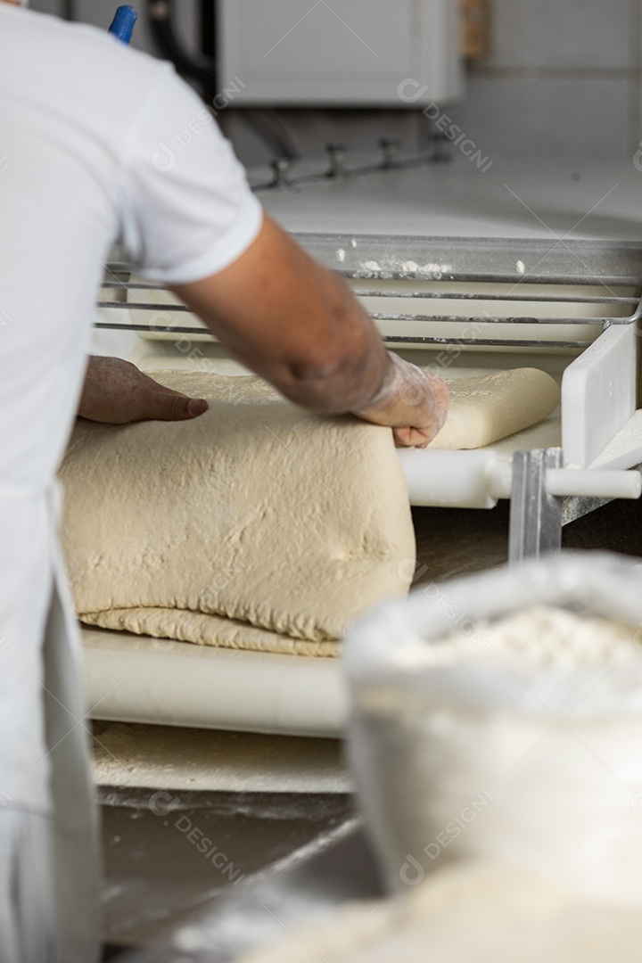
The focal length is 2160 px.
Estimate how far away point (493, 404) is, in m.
2.548
